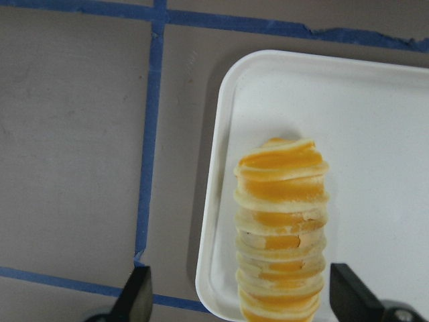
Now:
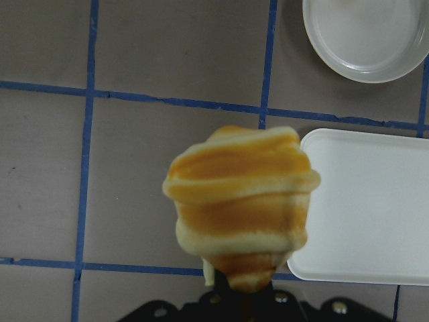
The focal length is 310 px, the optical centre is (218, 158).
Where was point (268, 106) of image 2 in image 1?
[168, 7]
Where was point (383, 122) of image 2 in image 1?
[410, 40]
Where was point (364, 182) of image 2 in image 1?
[357, 163]
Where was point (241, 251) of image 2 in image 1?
moved
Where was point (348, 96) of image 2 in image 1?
out of view
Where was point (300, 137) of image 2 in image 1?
[231, 68]
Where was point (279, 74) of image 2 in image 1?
out of view
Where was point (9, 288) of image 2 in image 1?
out of view
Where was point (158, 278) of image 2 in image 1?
[11, 282]
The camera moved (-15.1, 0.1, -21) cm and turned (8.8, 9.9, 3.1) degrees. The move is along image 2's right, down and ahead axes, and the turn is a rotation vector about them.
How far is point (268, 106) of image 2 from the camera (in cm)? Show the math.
Match in image 1: (168, 7)
Lens distortion: small
Without the rotation = (168, 7) rotated by (-8.8, -9.9, -3.1) degrees = (109, 61)
Parallax in x = 109 − 268 = -159 px
Pixels from centre = 109 − 218 = -109 px
Depth = (focal length × move right − pixels from centre × move ahead) ÷ parallax = (310 × (-15.1) − (-109) × (-21)) ÷ (-159) = (-4681 − 2289) ÷ (-159) = -6970 ÷ (-159) = 43.8 cm
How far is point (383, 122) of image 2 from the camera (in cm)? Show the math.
Match in image 1: (410, 40)
Lens distortion: small
Without the rotation = (410, 40) rotated by (-8.8, -9.9, -3.1) degrees = (332, 92)
Parallax in x = 332 − 383 = -51 px
Pixels from centre = 332 − 218 = 114 px
Depth = (focal length × move right − pixels from centre × move ahead) ÷ parallax = (310 × (-15.1) − 114 × (-21)) ÷ (-51) = (-4681 − (-2394)) ÷ (-51) = -2287 ÷ (-51) = 44.8 cm
